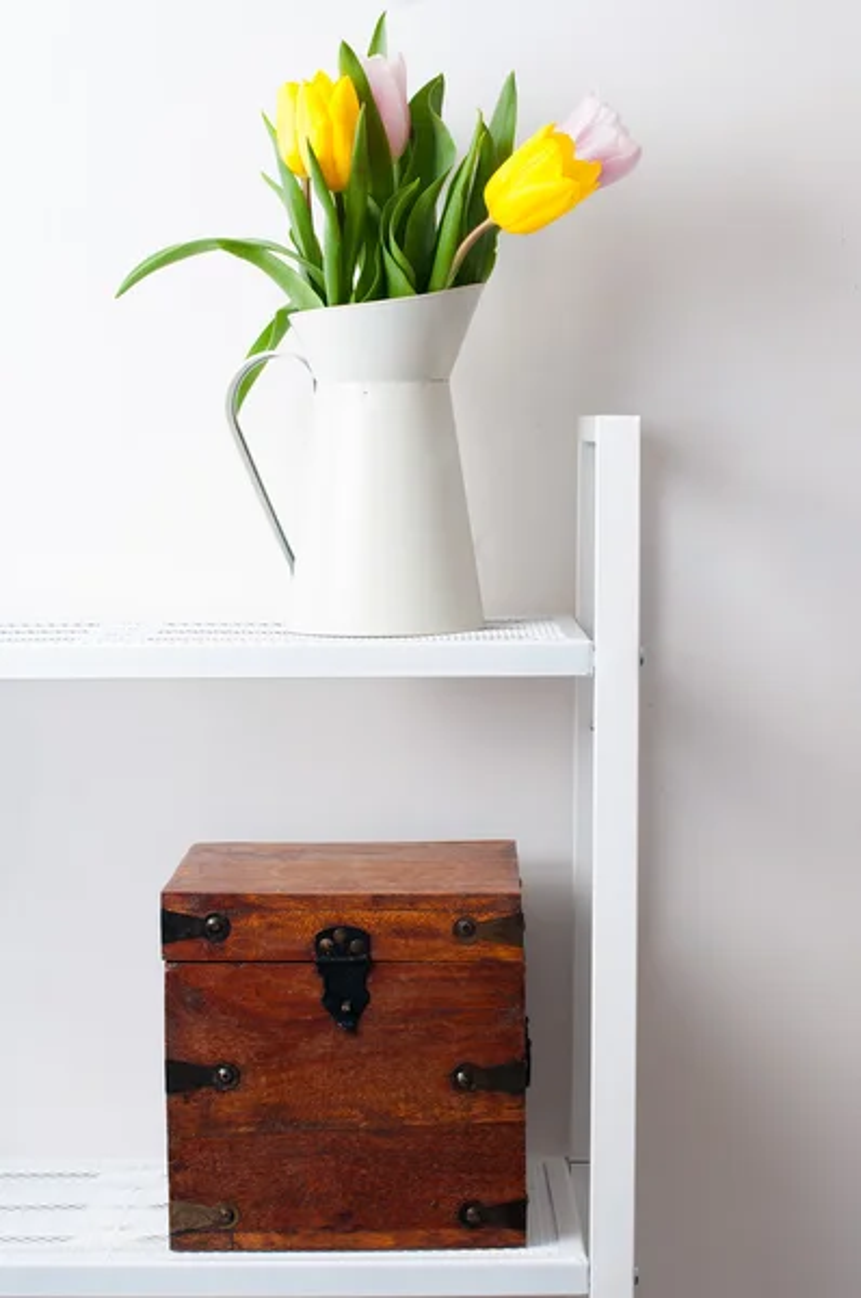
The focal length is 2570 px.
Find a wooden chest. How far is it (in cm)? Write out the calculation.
Pixel: (345, 1045)
Edges: (345, 846), (349, 1244)
Apparent size = sqrt((349 - 345)^2 + (1244 - 846)^2) = 398 px
True size: about 26.3 cm
Distance = focal length * true size / apparent size = 2570 * 26.3 / 398 = 169.8 cm
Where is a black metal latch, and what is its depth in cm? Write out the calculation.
Pixel: (345, 972)
Edges: (340, 924), (349, 1030)
Apparent size = sqrt((349 - 340)^2 + (1030 - 924)^2) = 106 px
True size: about 7.0 cm
Distance = focal length * true size / apparent size = 2570 * 7.0 / 106 = 169.7 cm
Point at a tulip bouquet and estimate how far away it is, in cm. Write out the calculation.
Pixel: (403, 187)
Edges: (126, 277), (628, 135)
Apparent size = sqrt((628 - 126)^2 + (277 - 135)^2) = 522 px
True size: about 34.4 cm
Distance = focal length * true size / apparent size = 2570 * 34.4 / 522 = 169.4 cm
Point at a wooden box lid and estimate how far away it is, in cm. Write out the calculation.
Pixel: (345, 894)
Edges: (163, 903), (518, 898)
Apparent size = sqrt((518 - 163)^2 + (903 - 898)^2) = 355 px
True size: about 23.3 cm
Distance = focal length * true size / apparent size = 2570 * 23.3 / 355 = 168.7 cm
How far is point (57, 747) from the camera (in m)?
1.92
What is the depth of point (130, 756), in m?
1.92
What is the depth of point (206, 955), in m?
1.69
